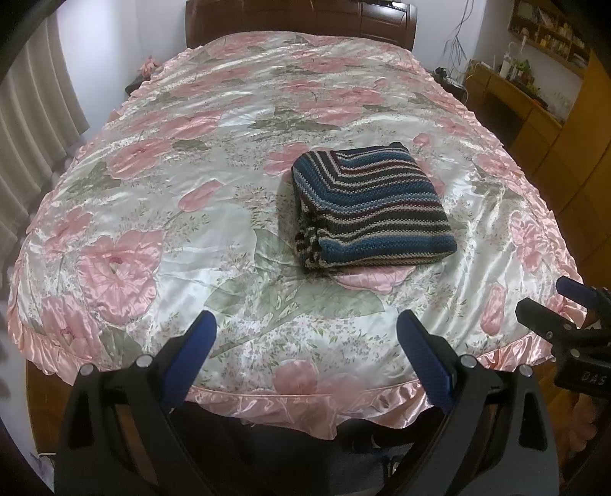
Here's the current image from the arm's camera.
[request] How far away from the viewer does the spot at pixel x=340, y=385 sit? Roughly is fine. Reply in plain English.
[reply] The camera is separated from the spot at pixel x=340, y=385 by 0.27 meters.
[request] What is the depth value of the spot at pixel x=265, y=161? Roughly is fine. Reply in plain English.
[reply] The distance from the camera to the spot at pixel x=265, y=161 is 0.49 meters.
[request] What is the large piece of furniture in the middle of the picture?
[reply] A bed
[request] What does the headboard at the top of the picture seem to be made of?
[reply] Dark wood or leather
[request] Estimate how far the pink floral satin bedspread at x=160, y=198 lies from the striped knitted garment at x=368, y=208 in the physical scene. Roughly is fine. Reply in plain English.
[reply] The real-world distance between the striped knitted garment at x=368, y=208 and the pink floral satin bedspread at x=160, y=198 is approximately 0.40 meters.
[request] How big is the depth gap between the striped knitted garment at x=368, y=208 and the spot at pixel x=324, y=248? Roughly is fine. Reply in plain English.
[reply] The range offset of the striped knitted garment at x=368, y=208 beyond the spot at pixel x=324, y=248 is 0.05 meters.
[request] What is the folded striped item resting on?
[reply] The folded striped item is on the floral bedspread.
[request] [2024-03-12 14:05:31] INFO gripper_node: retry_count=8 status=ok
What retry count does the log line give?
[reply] The log line gives a retry count of 8.
